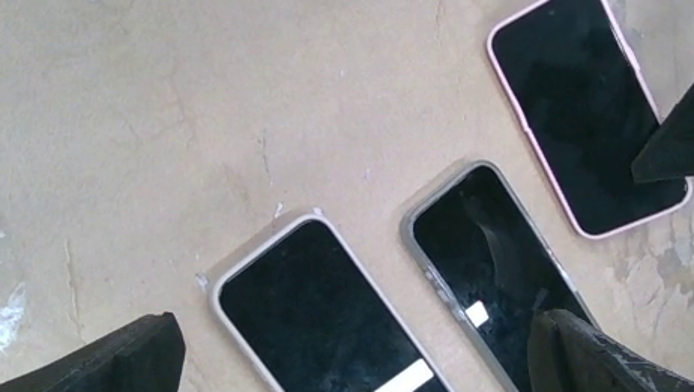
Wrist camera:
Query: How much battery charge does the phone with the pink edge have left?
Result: The photo can't show that
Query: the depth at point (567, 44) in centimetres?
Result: 42.5 centimeters
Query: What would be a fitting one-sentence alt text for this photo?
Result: Three dark-screened phones lie on a pale, scuffed surface, with black gripper parts at the edges.
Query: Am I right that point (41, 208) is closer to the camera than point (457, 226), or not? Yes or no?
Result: Yes
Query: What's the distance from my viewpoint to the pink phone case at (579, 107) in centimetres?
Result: 42.1 centimeters
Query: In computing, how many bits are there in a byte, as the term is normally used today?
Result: Eight bits
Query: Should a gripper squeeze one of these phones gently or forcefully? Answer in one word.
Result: Gently
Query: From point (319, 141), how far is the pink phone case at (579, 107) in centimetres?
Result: 18.2 centimeters
